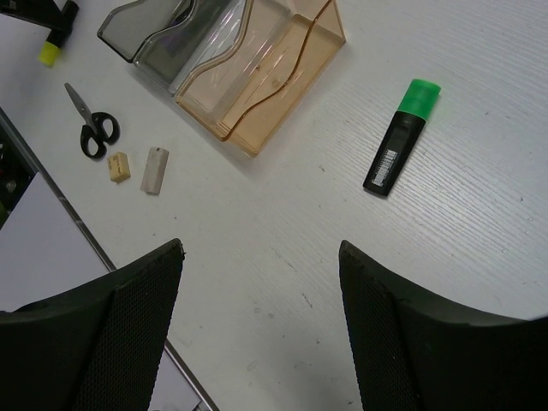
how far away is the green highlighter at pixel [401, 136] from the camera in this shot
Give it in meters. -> 0.288 metres
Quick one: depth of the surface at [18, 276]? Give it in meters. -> 0.476 metres
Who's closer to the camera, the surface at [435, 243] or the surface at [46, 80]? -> the surface at [435, 243]
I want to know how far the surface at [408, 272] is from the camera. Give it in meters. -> 0.282 metres
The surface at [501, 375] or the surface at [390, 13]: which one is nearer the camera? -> the surface at [501, 375]
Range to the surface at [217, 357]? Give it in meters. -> 0.339 metres
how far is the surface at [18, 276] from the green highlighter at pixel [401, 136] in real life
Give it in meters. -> 0.537 metres
